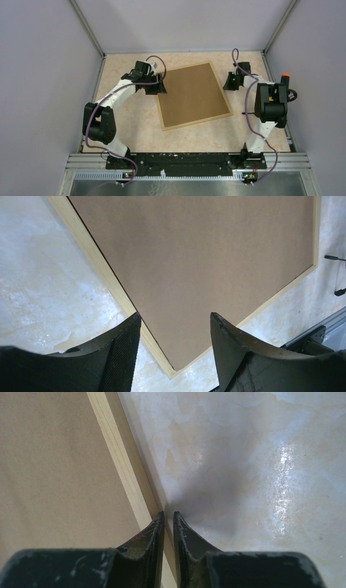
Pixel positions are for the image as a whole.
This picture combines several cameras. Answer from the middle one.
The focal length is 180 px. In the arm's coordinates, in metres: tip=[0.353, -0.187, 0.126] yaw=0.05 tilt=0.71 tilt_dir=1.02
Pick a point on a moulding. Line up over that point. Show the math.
Moulding: at (102, 265)
Spot straight below the gripper: (140, 286)
Gap right in the image ≈ -0.046 m
Gap up in the image ≈ 0.031 m
Image right, in the arm's axes = (cos(yaw), sin(yaw)) = (cos(0.05), sin(0.05)) = (0.999, 0.050)
Image up, in the arm's axes = (-sin(yaw), cos(yaw)) = (-0.050, 0.999)
Move = gap right * image right + gap up * image up = -0.046 * (0.999, 0.050) + 0.031 * (-0.050, 0.999) = (-0.048, 0.029) m
New position = tip + move = (0.353, -0.187) + (-0.048, 0.029) = (0.305, -0.158) m
Distance to move = sqrt((-0.048)^2 + 0.029^2) = 0.056 m
Already lined up (within 0.02 m)? 0.056 >= 0.02, so no
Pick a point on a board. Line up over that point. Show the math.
Board: at (196, 249)
Spot straight below the gripper: (140, 286)
Gap right in the image ≈ 0.086 m
Gap up in the image ≈ 0.049 m
Image right, in the arm's axes = (cos(yaw), sin(yaw)) = (cos(0.05), sin(0.05)) = (0.999, 0.050)
Image up, in the arm's axes = (-sin(yaw), cos(yaw)) = (-0.050, 0.999)
Move = gap right * image right + gap up * image up = 0.086 * (0.999, 0.050) + 0.049 * (-0.050, 0.999) = (0.083, 0.053) m
New position = tip + move = (0.353, -0.187) + (0.083, 0.053) = (0.436, -0.134) m
Distance to move = sqrt(0.083^2 + 0.053^2) = 0.098 m
Already lined up (within 0.02 m)? 0.098 >= 0.02, so no
